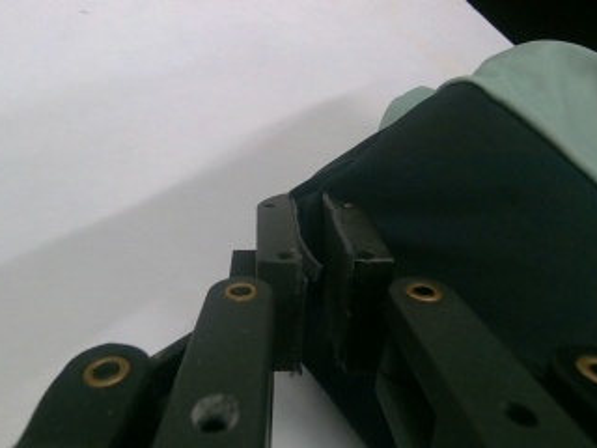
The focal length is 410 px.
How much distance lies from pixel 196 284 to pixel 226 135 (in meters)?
0.077

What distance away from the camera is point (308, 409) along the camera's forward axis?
5.55 inches

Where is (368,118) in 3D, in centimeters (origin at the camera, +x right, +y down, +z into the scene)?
(4.1, -6.3, 24.4)

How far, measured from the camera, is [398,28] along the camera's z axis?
1.053 ft

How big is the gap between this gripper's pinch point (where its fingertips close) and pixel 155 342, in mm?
60

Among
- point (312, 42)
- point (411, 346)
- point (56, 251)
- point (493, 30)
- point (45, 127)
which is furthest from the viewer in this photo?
point (493, 30)

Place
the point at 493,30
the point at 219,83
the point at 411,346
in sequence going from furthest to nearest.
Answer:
the point at 493,30 > the point at 219,83 > the point at 411,346

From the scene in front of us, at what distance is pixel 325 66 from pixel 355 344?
211mm

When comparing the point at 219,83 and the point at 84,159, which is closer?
the point at 84,159

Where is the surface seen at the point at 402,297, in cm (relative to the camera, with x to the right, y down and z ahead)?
(1.8, 1.3, 7.3)

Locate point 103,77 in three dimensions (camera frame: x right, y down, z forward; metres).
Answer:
(-0.088, -0.066, 0.173)

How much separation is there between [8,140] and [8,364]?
0.268 feet

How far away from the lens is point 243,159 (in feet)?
0.607

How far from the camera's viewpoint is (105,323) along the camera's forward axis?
0.410 feet

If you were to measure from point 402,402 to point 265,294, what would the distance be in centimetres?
2.9

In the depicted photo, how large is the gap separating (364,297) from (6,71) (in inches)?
6.64

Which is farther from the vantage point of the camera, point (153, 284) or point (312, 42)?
point (312, 42)

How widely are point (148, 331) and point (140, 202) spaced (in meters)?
0.050

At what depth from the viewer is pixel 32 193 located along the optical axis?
0.442 feet

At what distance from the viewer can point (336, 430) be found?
0.141 metres

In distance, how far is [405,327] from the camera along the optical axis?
0.219 ft

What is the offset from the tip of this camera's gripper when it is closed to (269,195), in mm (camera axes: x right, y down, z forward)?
(-14, -19, 68)

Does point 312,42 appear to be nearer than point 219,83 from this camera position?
No

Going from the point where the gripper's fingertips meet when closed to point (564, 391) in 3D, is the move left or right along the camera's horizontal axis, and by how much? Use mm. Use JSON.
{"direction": "right", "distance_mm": 36}

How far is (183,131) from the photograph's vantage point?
0.178 meters

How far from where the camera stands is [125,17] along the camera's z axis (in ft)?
0.652

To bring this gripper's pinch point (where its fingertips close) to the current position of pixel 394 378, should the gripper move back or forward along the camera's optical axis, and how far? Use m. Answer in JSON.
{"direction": "back", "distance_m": 0.042}
